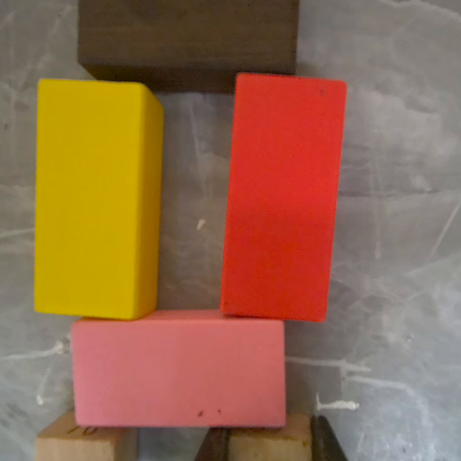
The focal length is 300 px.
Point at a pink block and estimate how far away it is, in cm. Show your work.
Position in the image: (178, 367)
Edge pixels: (73, 368), (284, 368)
Size in the image = 284 - 73 = 211 px
Physical size ~ 6.0 cm
Depth = focal length * physical size / size in the image = 300 * 6.0 / 211 = 8.5 cm
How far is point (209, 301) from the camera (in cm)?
9.8
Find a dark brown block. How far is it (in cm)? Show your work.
Position in the image: (178, 46)
Edge pixels: (78, 46), (296, 46)
Size in the image = 296 - 78 = 218 px
Physical size ~ 5.9 cm
Depth = focal length * physical size / size in the image = 300 * 5.9 / 218 = 8.1 cm
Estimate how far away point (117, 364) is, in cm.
8.5
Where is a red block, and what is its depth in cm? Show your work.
Position in the image: (290, 111)
Edge pixels: (228, 192), (335, 201)
Size in the image = sqrt((335 - 228)**2 + (201 - 192)**2) = 107 px
Physical size ~ 2.9 cm
Depth = focal length * physical size / size in the image = 300 * 2.9 / 107 = 8.1 cm
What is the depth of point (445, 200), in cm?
9.3
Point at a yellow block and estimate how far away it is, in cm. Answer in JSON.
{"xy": [97, 119], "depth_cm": 8.2}
